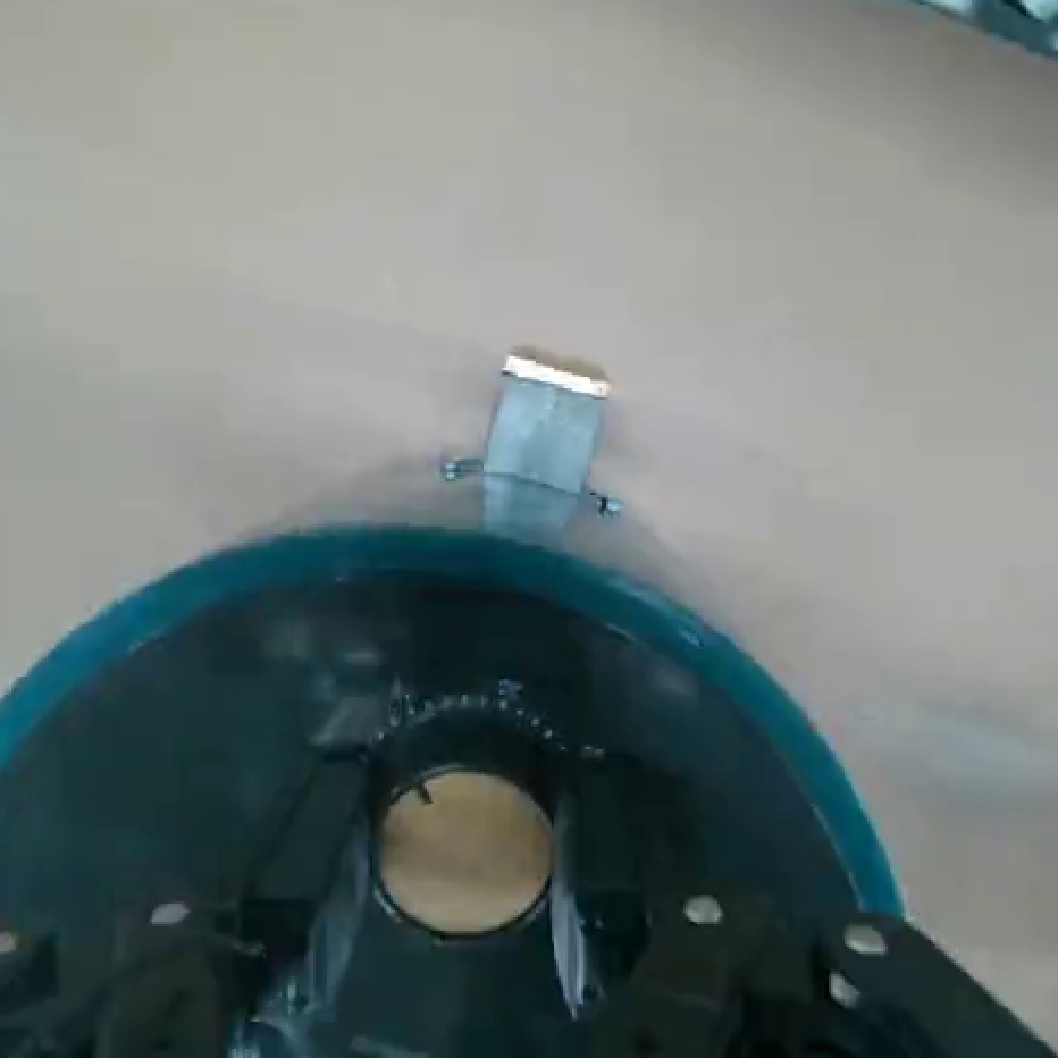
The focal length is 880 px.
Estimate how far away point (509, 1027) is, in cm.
17.6
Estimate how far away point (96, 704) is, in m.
0.17
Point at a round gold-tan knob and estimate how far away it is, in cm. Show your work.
Pixel: (462, 845)
Edge pixels: (402, 913), (526, 790)
Span in the image = sqrt((526 - 402)^2 + (913 - 790)^2) = 175 px
Actual span ≈ 3.1 cm
Distance = focal length * actual span / span in the image = 880 * 3.1 / 175 = 15.6 cm
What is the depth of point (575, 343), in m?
0.42
